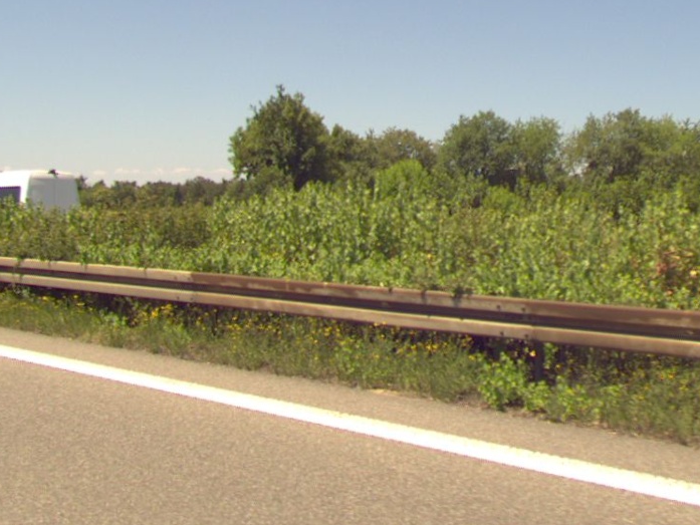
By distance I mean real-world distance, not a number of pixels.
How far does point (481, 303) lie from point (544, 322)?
0.48 m

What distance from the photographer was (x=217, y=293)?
9.76 m

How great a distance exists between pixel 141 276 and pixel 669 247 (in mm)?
5382

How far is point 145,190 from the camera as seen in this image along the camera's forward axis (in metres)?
12.8

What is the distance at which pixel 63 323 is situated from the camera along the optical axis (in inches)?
458

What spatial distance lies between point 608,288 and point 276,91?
194 ft

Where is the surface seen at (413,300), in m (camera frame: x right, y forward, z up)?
(0.50, 7.82, -0.28)

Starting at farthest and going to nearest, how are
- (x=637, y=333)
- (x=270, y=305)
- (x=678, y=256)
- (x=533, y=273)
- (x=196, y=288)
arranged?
(x=196, y=288) → (x=270, y=305) → (x=533, y=273) → (x=678, y=256) → (x=637, y=333)

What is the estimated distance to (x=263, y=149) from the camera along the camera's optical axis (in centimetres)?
6475

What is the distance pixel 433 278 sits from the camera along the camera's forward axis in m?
8.77

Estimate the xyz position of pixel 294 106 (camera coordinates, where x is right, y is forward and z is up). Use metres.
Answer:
(-3.52, 65.09, 9.90)

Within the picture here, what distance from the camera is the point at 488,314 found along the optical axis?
7404mm

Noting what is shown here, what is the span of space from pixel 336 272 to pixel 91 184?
20758 millimetres

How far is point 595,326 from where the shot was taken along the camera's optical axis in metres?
6.81

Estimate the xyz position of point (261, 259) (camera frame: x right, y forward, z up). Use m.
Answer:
(-0.96, 11.20, 0.04)

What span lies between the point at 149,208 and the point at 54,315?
210cm

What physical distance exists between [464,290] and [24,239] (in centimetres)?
821

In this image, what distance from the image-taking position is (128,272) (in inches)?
421

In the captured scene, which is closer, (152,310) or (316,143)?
(152,310)

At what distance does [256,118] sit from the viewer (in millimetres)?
71279

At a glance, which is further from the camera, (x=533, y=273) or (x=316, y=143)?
(x=316, y=143)

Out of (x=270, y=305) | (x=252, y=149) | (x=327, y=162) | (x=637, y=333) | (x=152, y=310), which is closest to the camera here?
(x=637, y=333)

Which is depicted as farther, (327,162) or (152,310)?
(327,162)
